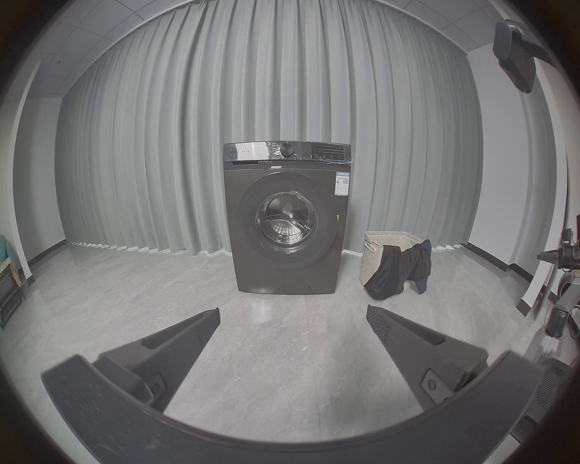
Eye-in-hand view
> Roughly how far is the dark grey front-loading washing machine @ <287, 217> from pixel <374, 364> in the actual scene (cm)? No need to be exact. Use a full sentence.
The straight-line distance between the dark grey front-loading washing machine @ <287, 217> and pixel <374, 364> is 78 cm.
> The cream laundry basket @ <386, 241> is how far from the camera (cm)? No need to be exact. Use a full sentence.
Looking through the camera, the cream laundry basket @ <386, 241> is about 100 cm away.
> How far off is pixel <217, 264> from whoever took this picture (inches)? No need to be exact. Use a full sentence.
Measured from the camera, pixel <217, 264> is 48 in away.
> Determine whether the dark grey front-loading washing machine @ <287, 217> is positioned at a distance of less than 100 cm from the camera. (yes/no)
yes
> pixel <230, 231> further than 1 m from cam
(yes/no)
no
